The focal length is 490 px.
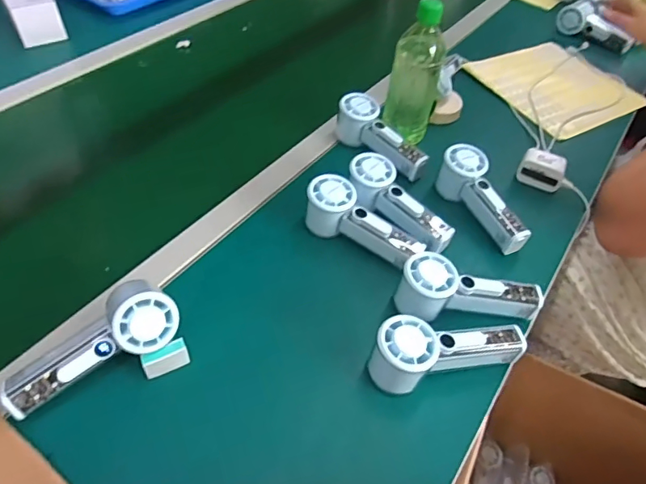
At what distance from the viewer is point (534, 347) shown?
917 millimetres

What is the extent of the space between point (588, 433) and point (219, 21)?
110.7 centimetres

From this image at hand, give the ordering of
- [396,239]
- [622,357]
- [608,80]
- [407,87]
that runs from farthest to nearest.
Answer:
[608,80]
[622,357]
[407,87]
[396,239]

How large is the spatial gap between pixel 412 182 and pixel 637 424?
2.202ft

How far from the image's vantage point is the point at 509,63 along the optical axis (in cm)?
86.8

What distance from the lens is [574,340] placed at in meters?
0.836

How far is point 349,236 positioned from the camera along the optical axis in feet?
1.924

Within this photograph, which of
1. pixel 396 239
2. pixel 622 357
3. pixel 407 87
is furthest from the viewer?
pixel 622 357

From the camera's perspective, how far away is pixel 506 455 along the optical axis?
3.570ft

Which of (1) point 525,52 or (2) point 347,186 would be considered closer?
(2) point 347,186

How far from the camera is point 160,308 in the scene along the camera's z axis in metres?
0.463

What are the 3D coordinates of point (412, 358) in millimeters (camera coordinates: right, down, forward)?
(81, 104, 443)

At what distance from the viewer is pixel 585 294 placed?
77.2 centimetres

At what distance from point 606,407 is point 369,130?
28.54 inches

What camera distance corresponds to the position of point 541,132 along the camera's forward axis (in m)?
0.770

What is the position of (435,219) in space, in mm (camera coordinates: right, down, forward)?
(135, -28, 584)

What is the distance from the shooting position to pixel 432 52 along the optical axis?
626 mm

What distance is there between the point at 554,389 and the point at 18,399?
37.45 inches

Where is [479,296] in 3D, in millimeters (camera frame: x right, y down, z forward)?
(165, 56, 516)

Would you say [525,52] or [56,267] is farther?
[525,52]

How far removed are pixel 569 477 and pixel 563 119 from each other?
0.766 m

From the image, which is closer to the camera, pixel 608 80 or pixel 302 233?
pixel 302 233

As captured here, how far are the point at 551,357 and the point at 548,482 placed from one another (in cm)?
33.1
